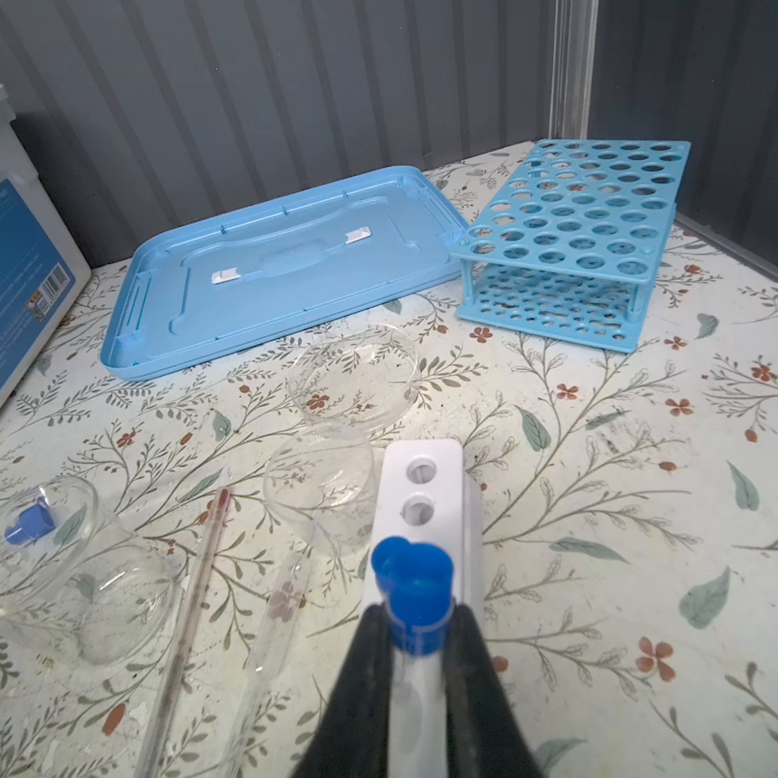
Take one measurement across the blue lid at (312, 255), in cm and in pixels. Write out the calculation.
Physical span ≈ 34.0 cm
Opposite edges: (111, 320), (455, 210)
Span in the image = √((455 − 111)² + (320 − 210)²) = 361 px
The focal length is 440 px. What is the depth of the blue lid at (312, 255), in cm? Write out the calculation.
Depth = focal length × physical span / span in the image = 440 × 34.0 / 361 = 41.4 cm
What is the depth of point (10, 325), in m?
0.366
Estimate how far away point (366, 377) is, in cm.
31.5
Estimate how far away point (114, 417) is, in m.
0.326
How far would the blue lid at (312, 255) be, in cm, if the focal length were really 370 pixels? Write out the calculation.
Depth = focal length × physical span / span in the image = 370 × 34.0 / 361 = 34.8 cm
